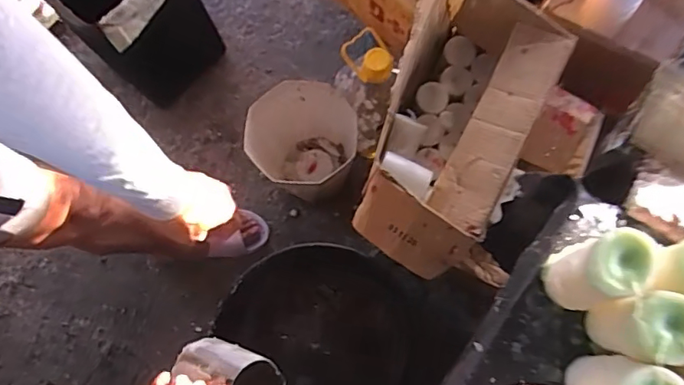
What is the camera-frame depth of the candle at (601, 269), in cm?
42.8
